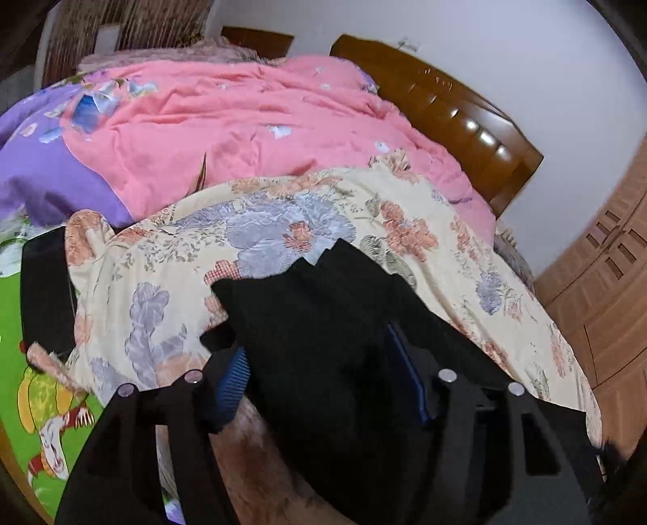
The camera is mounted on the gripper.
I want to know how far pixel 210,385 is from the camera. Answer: Approximately 73 millimetres
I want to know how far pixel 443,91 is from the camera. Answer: Approximately 1233 millimetres
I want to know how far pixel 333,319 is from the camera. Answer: Approximately 151 millimetres
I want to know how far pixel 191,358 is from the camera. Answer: Approximately 124 millimetres
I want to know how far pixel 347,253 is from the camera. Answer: Approximately 209 millimetres
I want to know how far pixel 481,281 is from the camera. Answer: Approximately 351 millimetres
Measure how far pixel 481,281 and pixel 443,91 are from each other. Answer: Approximately 1597 millimetres
